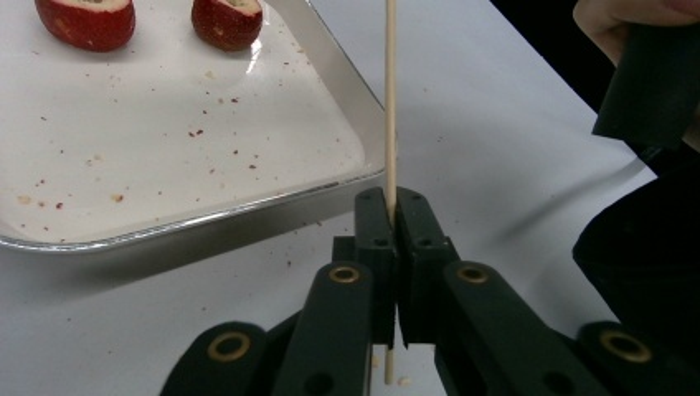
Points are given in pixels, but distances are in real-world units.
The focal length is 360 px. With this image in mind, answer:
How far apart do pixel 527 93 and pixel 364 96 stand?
0.709 feet

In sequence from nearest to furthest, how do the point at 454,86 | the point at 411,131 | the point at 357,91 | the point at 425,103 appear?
the point at 357,91 → the point at 411,131 → the point at 425,103 → the point at 454,86

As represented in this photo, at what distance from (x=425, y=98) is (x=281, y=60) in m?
0.099

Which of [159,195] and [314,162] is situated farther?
[314,162]

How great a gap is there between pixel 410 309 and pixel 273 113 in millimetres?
115

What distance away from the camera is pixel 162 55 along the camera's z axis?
0.150 metres

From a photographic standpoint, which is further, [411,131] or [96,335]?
[411,131]

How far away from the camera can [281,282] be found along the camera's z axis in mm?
124

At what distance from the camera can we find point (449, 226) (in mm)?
178

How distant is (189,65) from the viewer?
153 millimetres

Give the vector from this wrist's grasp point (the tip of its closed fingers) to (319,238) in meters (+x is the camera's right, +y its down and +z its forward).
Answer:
(-0.022, 0.008, 0.027)

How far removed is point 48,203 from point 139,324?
1.72 inches

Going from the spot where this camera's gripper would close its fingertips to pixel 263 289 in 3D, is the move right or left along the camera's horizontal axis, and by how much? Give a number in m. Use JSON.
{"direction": "left", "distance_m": 0.039}

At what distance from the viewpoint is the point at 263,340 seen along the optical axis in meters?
0.057

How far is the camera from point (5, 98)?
11.3 centimetres

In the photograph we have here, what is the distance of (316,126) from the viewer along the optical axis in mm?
169

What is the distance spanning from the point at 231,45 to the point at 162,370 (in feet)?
0.442

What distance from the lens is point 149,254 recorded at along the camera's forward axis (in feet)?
0.358

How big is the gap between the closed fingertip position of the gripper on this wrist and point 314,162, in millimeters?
55

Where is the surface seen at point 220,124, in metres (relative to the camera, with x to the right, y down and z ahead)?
(-0.052, -0.030, 0.144)

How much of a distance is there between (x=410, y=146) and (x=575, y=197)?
0.465 feet

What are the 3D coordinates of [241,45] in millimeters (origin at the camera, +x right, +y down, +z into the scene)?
(-51, -71, 167)

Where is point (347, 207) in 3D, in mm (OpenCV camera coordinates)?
(-1, 4, 155)

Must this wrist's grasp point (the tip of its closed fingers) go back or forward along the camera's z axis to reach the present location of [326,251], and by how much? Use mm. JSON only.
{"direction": "forward", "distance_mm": 25}

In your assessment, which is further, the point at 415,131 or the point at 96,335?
the point at 415,131

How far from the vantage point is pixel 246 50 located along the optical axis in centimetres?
17.6

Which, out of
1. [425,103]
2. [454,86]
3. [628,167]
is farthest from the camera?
[628,167]
